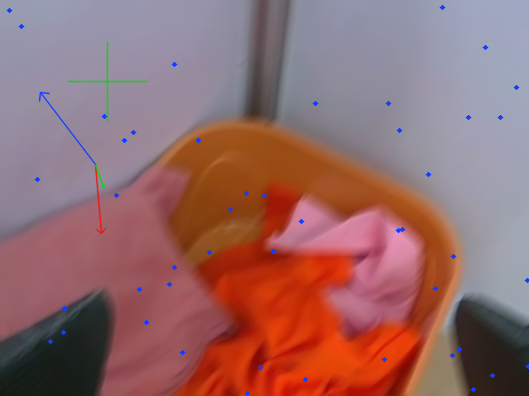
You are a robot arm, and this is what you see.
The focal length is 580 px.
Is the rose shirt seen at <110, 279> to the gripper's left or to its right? Left.
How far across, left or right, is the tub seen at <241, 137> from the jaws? 2.0 inches to the left.
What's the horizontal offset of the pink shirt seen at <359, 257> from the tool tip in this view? 2.4 inches to the right.
